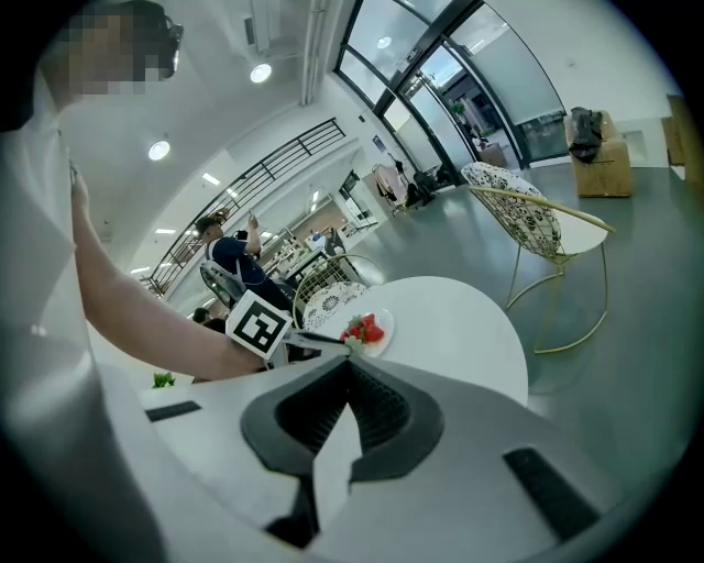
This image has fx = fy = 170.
how much further back is the point at x=283, y=174 compared to the point at x=449, y=147
Measure in meters. Answer: 1.30 m.
ok so the point at x=469, y=353 and the point at x=475, y=157, which one is further away from the camera in this shot Answer: The point at x=475, y=157.
Taking depth into account, what's the distance between the point at x=469, y=353 and the point at x=424, y=206? Measure in meters. Answer: 4.21 m.
